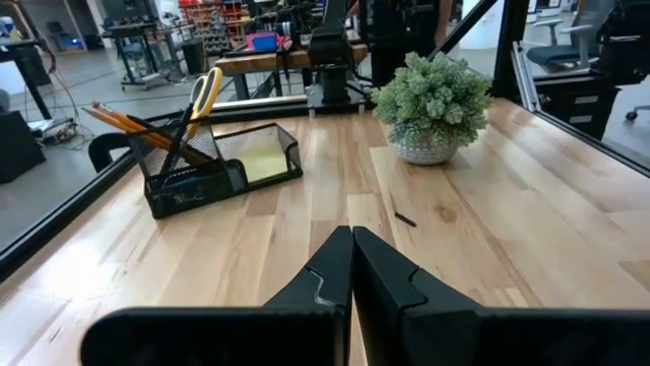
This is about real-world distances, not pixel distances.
The straight-line distance between the spot at pixel <506, 24> and the spot at pixel <86, 120> is 4755 mm.
Along the camera's viewing axis, the tiny dark scrap seen at <405, 220> is 365 mm out.
The spot at pixel <506, 24> lies at roughly 627 mm from the camera.
The spot at pixel <490, 57> is farther from the camera than the spot at pixel <184, 222> by 275 mm.
The spot at pixel <31, 155> and the tiny dark scrap seen at <405, 220> are 3885 mm apart.
The distance from the spot at pixel <490, 57> to the spot at pixel <558, 187> is 402 mm.
